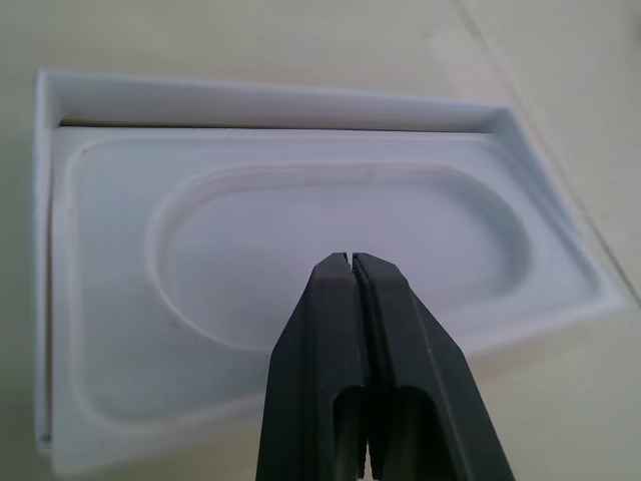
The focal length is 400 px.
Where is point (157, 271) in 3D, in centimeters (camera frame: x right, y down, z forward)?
(-4.0, 0.8, 10.0)

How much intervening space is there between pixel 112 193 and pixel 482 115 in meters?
0.16

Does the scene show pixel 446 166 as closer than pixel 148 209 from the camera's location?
No

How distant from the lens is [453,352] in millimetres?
64

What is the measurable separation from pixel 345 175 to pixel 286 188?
2.3cm

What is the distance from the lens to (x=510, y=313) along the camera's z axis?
13.6 cm

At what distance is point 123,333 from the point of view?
0.286ft

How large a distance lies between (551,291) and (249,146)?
4.84 inches

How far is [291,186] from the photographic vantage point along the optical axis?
0.13 m

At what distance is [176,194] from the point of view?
4.32 inches

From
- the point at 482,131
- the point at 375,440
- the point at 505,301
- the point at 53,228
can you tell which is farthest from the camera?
the point at 482,131

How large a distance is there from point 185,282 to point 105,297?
0.063ft

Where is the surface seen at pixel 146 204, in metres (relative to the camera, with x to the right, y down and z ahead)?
(-0.045, -0.009, 0.106)

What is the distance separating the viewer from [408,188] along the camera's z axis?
0.15 m

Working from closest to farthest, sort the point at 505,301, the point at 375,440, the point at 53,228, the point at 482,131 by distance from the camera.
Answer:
the point at 375,440, the point at 53,228, the point at 505,301, the point at 482,131

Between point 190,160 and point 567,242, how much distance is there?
156 mm

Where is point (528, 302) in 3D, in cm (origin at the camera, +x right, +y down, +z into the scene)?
(7.6, 2.2, 14.0)

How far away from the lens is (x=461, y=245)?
147 millimetres

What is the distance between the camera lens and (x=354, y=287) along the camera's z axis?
7.6cm

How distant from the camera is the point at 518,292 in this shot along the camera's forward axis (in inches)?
5.55

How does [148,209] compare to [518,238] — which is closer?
[148,209]

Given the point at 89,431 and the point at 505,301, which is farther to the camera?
the point at 505,301
